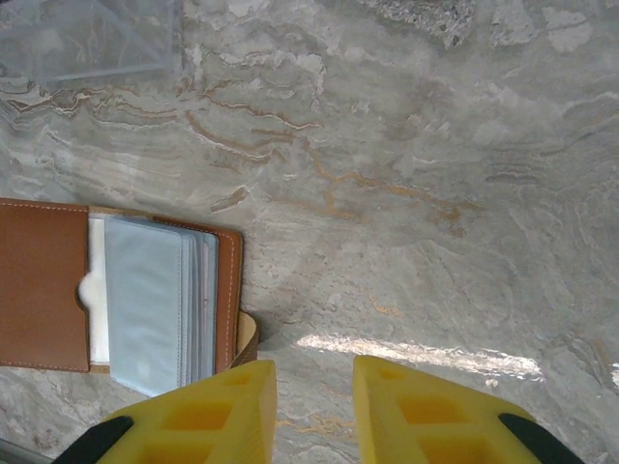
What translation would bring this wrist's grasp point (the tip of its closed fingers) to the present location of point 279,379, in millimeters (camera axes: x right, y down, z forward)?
(-17, 39, 98)

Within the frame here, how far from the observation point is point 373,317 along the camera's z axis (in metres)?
0.166

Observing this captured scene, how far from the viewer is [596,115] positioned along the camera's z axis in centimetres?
12.3

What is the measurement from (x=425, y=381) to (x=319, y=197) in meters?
0.104

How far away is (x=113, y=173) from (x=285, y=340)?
0.137 metres

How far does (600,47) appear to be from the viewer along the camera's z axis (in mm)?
121

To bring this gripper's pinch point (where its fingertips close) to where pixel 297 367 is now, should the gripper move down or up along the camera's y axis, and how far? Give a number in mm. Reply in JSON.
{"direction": "down", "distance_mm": 31}

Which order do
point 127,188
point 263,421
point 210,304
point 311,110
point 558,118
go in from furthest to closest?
point 127,188 > point 210,304 > point 311,110 > point 558,118 > point 263,421

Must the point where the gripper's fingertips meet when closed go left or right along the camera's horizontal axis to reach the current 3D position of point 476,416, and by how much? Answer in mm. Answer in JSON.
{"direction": "right", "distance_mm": 26}

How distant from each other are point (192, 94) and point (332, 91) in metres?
0.073

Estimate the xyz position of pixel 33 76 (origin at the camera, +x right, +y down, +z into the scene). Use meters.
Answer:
(-0.171, -0.096, 0.230)

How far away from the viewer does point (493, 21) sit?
0.430ft

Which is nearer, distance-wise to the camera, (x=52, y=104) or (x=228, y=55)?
(x=228, y=55)

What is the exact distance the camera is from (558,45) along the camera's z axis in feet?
0.409

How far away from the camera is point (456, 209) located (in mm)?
145

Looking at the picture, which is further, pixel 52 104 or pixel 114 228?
pixel 52 104

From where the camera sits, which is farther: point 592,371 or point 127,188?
point 127,188

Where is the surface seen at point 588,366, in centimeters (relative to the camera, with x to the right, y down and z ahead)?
(10.1, 4.9, 13.5)

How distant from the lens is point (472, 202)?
0.143 m

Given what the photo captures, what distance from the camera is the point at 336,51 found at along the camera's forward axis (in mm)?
155

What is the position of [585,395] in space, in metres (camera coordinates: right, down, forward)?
(0.101, 0.060, 0.137)

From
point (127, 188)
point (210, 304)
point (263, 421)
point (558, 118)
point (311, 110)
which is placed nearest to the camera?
point (263, 421)

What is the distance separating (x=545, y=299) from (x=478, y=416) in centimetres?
9.6

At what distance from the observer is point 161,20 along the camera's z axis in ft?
0.611

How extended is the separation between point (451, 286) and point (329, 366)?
69 mm

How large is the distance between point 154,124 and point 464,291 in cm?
17.2

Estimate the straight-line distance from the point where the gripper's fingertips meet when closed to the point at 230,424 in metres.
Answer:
0.035
